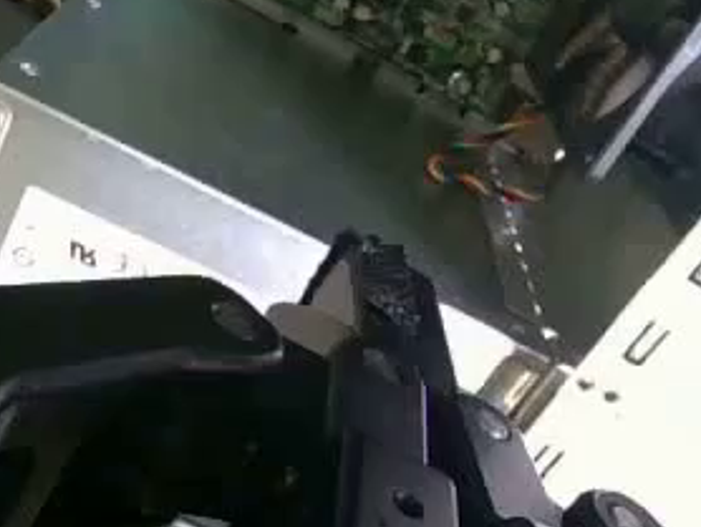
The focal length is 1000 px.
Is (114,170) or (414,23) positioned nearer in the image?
(114,170)

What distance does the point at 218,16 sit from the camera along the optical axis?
323 mm

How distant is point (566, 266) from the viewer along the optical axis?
257mm

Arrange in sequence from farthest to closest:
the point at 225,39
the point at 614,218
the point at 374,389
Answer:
the point at 225,39 > the point at 614,218 > the point at 374,389

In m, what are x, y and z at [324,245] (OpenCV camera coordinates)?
(-0.006, -0.004, 0.221)

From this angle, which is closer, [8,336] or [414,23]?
[8,336]

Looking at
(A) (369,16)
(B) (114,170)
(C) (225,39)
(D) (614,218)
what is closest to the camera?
(B) (114,170)

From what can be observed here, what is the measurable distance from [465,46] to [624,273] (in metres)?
0.148

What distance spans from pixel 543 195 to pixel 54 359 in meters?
0.224

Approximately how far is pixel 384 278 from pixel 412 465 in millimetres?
55

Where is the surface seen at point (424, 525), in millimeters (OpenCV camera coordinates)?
(7, 24, 89)

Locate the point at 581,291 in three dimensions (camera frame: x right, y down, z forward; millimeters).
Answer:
(55, 7, 239)

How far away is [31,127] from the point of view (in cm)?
20.8

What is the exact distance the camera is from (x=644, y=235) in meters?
0.221

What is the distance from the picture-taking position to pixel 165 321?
0.104m

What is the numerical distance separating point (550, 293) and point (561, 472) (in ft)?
0.156

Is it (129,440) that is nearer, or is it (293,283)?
(129,440)

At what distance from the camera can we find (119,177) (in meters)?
0.214

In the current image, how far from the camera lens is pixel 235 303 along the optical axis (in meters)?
0.115

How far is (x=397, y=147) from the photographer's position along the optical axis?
1.000ft

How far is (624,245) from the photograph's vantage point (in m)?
0.229

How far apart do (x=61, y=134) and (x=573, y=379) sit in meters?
0.121
